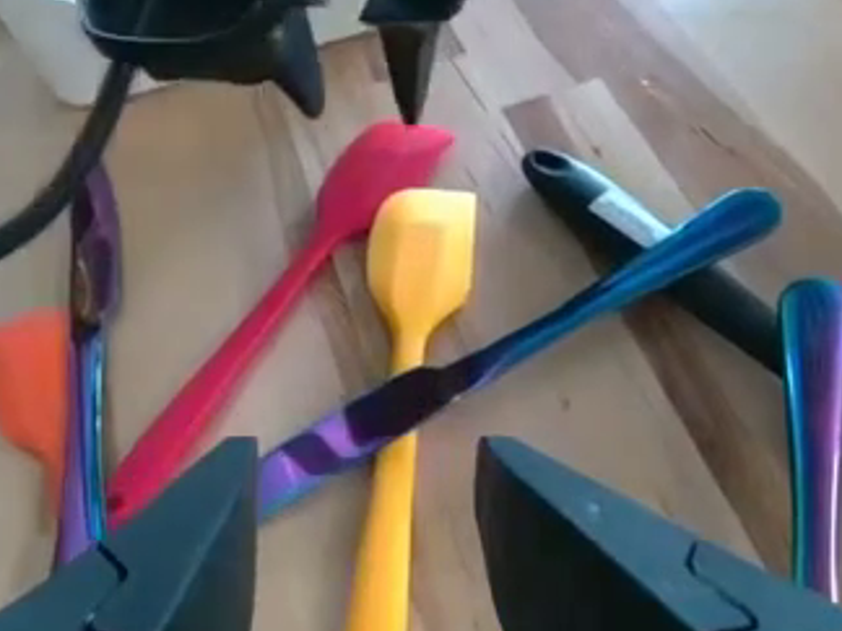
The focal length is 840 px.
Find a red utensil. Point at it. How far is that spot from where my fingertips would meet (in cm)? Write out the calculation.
Where the fingertips would meet: at (380, 464), depth ~ 10.9 cm
Red utensil: at (391, 162), depth ~ 34.2 cm
Forward = object depth - fingertip depth = 34.2 - 10.9 = 23.3 cm
Right of the fingertips ~ 2.7 cm
Down from the fingertips ~ -8.3 cm
Straight-line distance = sqrt(forward**2 + right**2 + down**2) = sqrt(23.3**2 + 2.7**2 + (-8.3)**2) = 24.9 cm
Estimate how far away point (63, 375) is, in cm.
31.6
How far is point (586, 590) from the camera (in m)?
0.074
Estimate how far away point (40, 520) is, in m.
0.288
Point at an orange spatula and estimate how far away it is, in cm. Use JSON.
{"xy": [27, 344], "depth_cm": 32.8}
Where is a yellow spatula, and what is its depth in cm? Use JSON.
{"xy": [419, 260], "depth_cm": 31.1}
